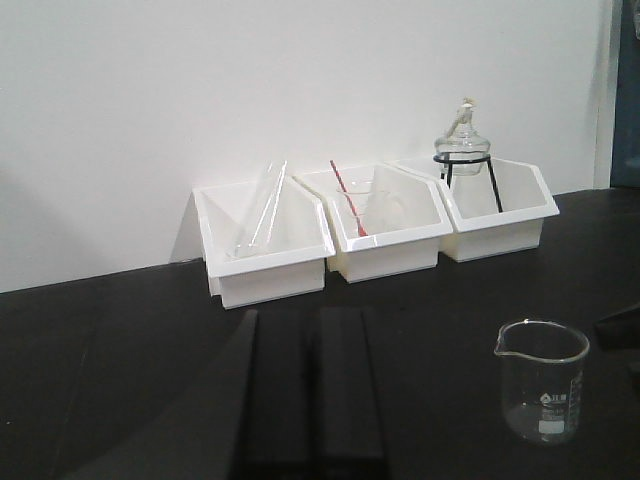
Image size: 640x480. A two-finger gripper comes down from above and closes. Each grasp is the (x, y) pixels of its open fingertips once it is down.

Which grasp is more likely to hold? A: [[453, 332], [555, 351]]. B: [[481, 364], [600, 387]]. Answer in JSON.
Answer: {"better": "B", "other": "finger_hits_object"}

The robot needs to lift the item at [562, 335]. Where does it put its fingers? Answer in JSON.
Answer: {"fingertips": [[479, 360], [603, 380]]}

